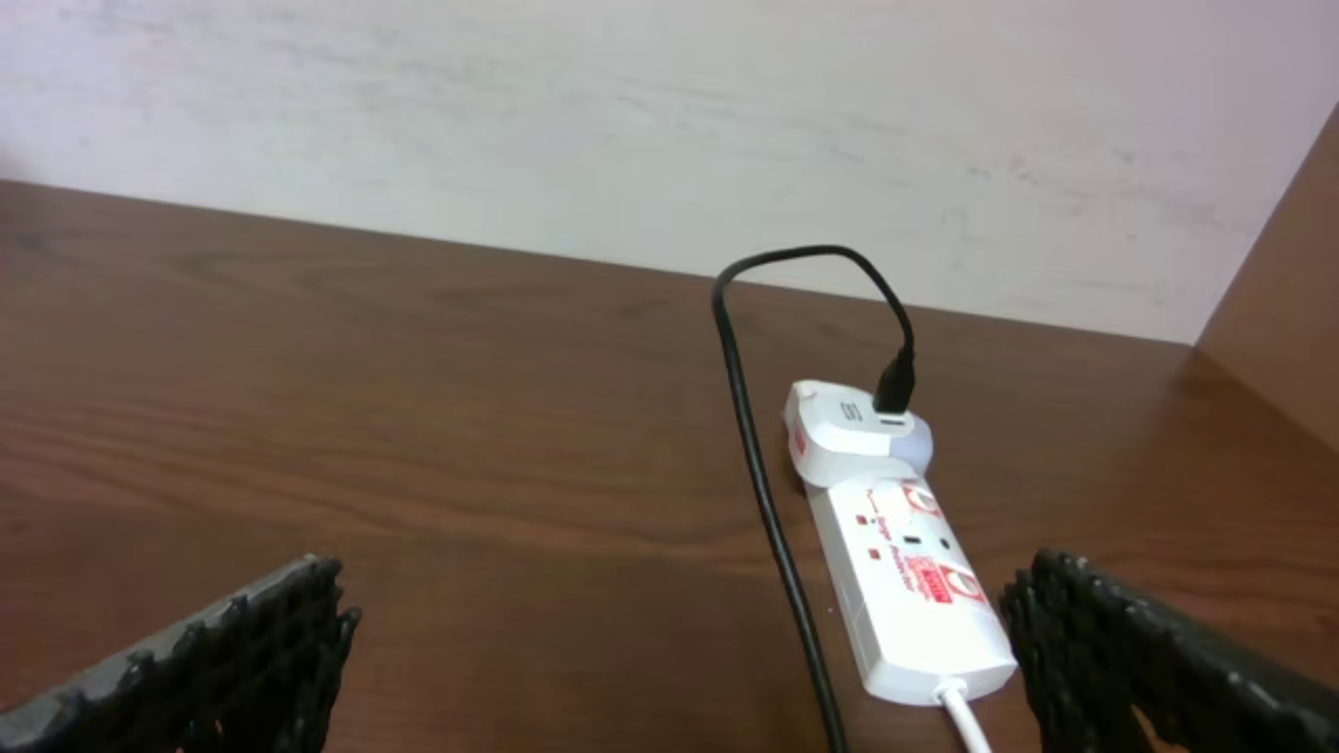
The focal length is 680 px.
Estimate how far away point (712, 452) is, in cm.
39.4
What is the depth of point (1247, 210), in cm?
59.7
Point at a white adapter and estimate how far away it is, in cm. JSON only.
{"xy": [923, 624], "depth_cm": 27.9}
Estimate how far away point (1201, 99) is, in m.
0.55
